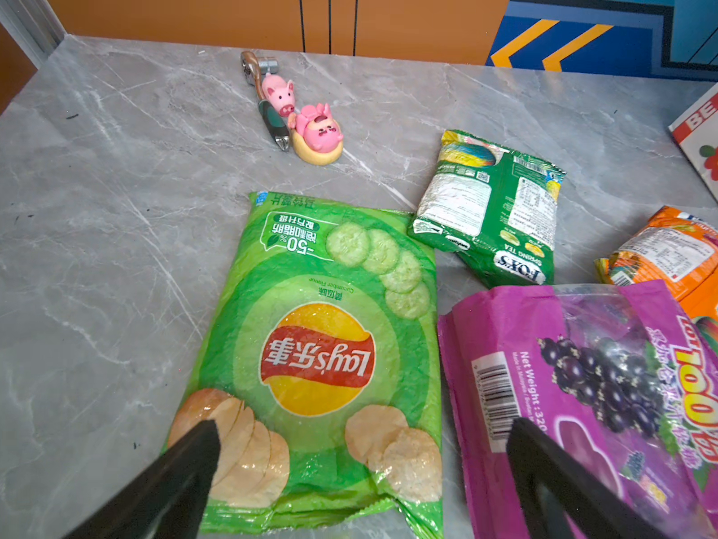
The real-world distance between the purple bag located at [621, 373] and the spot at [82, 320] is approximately 37.0 cm.
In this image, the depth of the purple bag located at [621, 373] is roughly 17.8 cm.
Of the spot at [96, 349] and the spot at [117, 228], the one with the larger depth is the spot at [117, 228].
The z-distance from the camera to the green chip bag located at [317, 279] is 24.0 cm.
